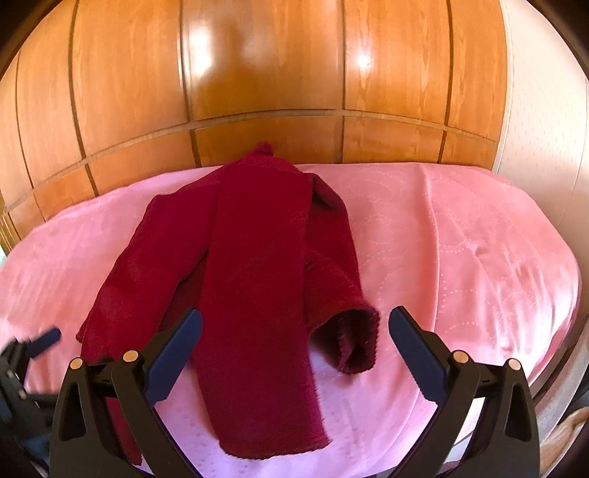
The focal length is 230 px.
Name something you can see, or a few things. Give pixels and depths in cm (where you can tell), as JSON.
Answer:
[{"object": "pink bedspread", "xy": [460, 257], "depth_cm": 29.4}, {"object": "dark red garment", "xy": [258, 279]}, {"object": "glossy varnished wood wardrobe", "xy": [258, 74], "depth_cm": 44.4}]

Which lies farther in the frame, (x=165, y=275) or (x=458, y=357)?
(x=165, y=275)

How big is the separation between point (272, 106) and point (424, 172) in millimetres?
446

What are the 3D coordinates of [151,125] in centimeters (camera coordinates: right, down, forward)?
(-39.1, -32.9, 47.6)

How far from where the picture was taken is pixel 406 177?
51.3cm

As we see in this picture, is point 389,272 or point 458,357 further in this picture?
point 389,272

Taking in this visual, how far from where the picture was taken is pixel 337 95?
1.657ft

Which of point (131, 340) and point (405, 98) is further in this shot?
point (405, 98)

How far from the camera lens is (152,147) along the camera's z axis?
518mm

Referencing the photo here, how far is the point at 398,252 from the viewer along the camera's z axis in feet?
0.997

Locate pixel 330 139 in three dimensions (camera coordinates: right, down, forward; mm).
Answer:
(104, -297, 594)

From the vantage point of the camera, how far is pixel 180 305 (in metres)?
0.253

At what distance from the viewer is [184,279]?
0.284 metres

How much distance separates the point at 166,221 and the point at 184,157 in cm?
31.0

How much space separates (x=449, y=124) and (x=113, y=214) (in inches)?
41.25

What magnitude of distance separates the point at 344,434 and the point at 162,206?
44.1 cm

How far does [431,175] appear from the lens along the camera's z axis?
52.4 cm

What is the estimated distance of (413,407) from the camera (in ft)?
0.520
